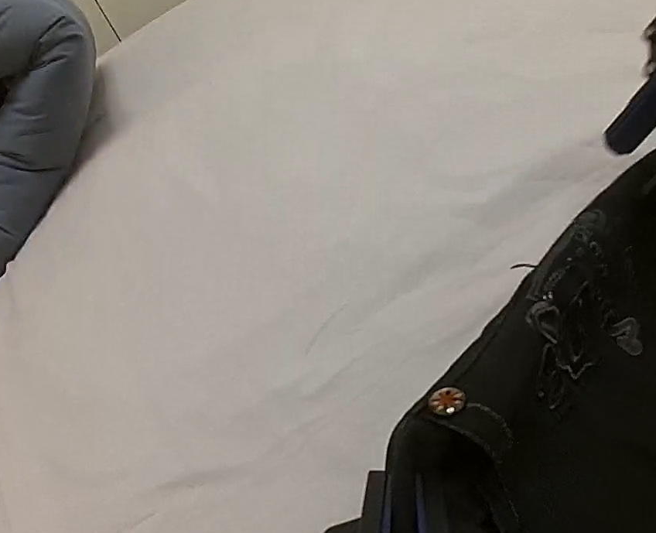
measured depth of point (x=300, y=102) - 15.3 inches
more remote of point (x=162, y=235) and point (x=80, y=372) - point (x=162, y=235)
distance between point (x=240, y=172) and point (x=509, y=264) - 8.6 inches
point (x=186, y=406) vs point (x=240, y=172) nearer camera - point (x=186, y=406)
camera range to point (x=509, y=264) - 8.4 inches
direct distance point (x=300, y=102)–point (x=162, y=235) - 6.2 inches
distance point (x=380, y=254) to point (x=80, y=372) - 8.5 inches
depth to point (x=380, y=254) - 9.7 inches
